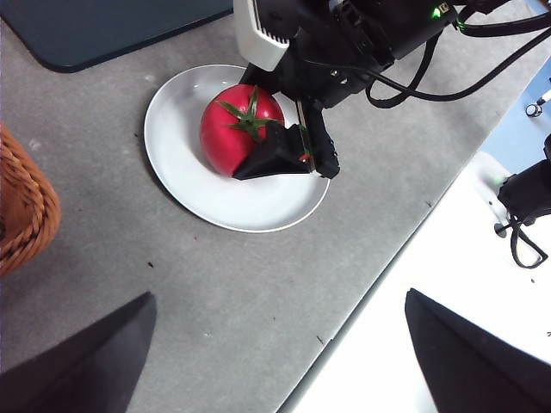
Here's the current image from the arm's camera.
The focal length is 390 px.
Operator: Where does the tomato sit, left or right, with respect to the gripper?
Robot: Looks like left.
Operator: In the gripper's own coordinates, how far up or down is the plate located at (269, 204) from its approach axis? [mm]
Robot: Move 59 mm down.
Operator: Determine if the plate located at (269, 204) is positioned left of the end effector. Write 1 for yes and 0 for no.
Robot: 1
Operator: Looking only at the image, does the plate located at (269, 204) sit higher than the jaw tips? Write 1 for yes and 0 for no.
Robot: 1.
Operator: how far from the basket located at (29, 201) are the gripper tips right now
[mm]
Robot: It's 205 mm.
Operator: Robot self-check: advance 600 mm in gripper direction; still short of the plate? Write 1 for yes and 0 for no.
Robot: 0
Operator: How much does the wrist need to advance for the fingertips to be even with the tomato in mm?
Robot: Around 235 mm to go.
